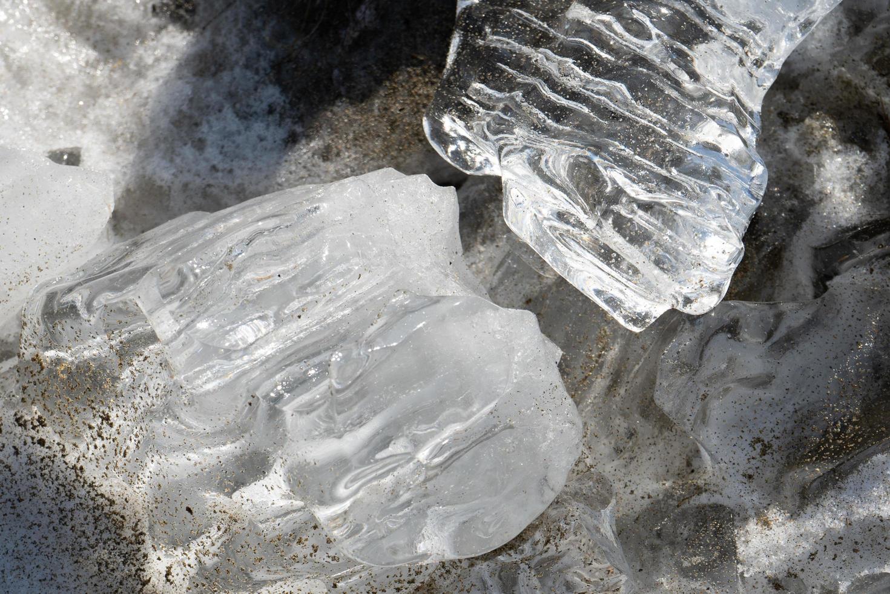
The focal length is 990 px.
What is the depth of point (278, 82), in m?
0.43
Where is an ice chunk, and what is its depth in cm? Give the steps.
Pixel: (305, 383)
Edges: (25, 339), (577, 424)
Size in pixels = sqrt((577 - 25)^2 + (424 - 339)^2) = 559 px
Real size: about 20.0 cm
Distance = focal length * real size / size in pixels = 990 * 20.0 / 559 = 35.4 cm
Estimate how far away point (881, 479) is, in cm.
39.0
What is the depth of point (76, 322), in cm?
37.0
